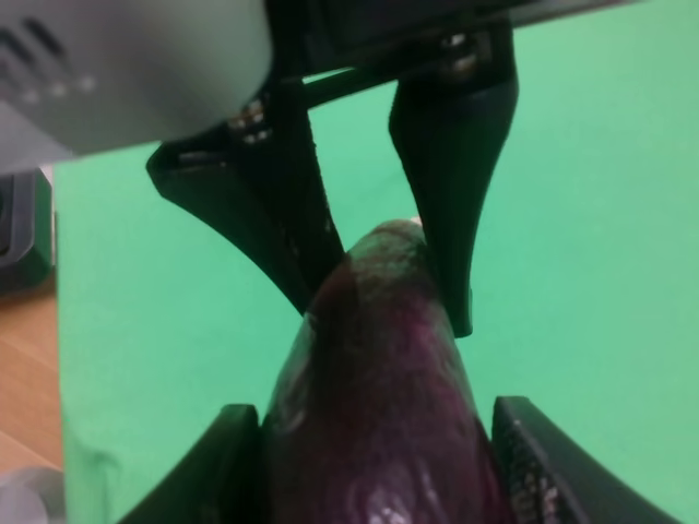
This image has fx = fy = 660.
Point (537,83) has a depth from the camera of 48 cm.
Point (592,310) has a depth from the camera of 38 cm.
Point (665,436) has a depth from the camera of 34 cm.
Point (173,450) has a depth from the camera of 35 cm.
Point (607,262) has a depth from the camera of 40 cm.
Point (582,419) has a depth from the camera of 35 cm.
